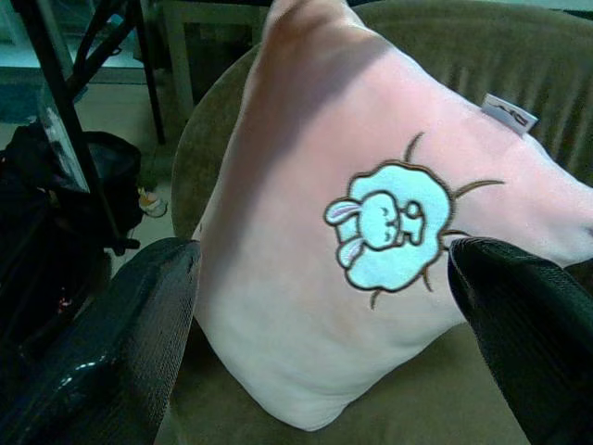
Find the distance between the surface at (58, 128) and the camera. 94.9 centimeters.
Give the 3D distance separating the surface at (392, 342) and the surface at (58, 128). 99.7 centimeters.
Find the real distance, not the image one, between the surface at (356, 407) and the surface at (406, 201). 30.4 centimeters.
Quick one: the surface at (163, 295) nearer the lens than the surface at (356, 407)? Yes.
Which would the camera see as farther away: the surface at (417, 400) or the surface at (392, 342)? The surface at (417, 400).
